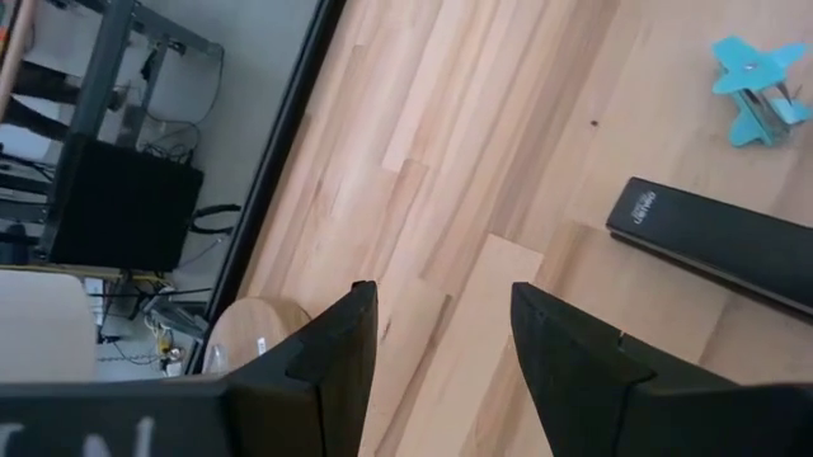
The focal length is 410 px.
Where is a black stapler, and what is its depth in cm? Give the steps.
Location: (712, 235)
Opposite edges: (707, 273), (734, 206)
Size in pixels = √((734 - 707)² + (273 - 206)²) = 72 px
Physical size ≈ 3.0 cm
Distance from the camera = focal length · physical size / size in pixels = 410 · 3.0 / 72 = 17.1 cm
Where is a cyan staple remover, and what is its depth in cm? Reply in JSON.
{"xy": [756, 89], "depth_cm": 17.4}
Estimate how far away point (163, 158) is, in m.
2.24
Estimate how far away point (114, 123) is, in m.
2.34
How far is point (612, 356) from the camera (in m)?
0.07
